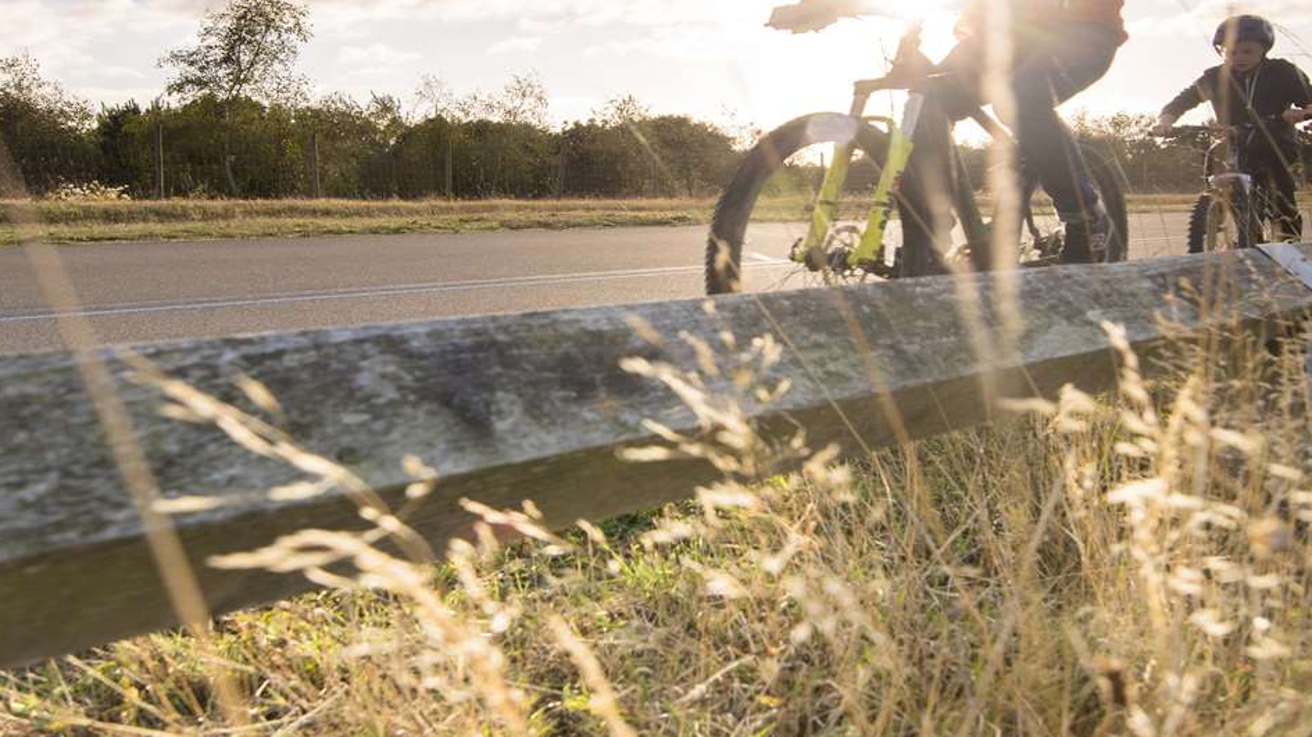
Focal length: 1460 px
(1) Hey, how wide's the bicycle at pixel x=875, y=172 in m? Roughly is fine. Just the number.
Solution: 0.8
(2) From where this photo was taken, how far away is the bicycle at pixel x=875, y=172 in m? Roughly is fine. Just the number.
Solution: 4.8
